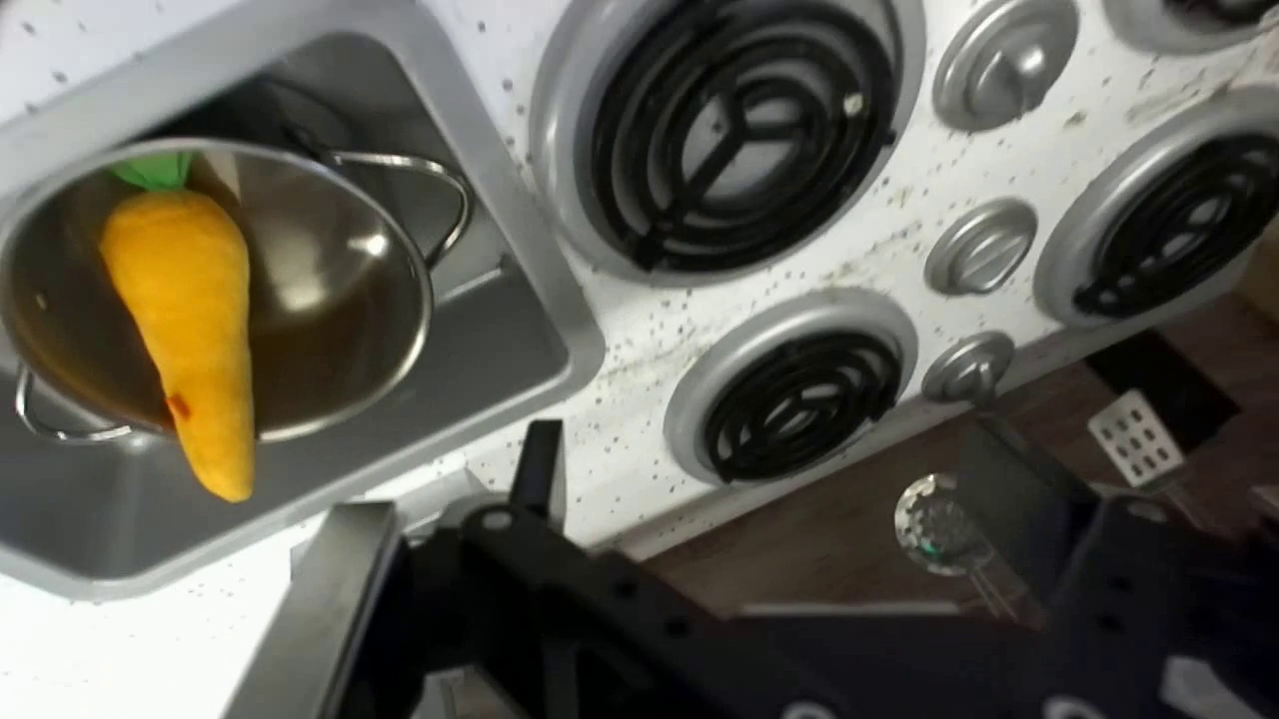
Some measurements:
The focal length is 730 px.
Which side of the frame, left or right, is free of the silver pot at x=340, y=281?
Answer:
right
Moving the silver pot at x=340, y=281 which way, right or left, would make it less off-centre in the picture?
Answer:
right
